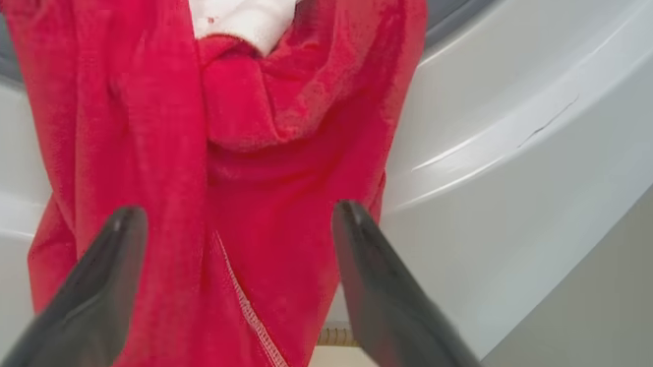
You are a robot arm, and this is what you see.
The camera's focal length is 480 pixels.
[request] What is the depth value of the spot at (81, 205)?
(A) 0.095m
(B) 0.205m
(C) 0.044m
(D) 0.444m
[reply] (B)
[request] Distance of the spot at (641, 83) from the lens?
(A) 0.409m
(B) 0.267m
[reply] (B)
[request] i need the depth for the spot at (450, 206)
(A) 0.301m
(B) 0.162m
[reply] (A)
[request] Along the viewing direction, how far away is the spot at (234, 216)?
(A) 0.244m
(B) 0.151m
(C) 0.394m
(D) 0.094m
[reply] (A)
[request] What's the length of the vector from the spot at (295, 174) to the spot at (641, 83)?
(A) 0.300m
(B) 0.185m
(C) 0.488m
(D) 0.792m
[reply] (B)
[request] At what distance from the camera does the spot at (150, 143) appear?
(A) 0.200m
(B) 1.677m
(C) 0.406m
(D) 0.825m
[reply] (A)
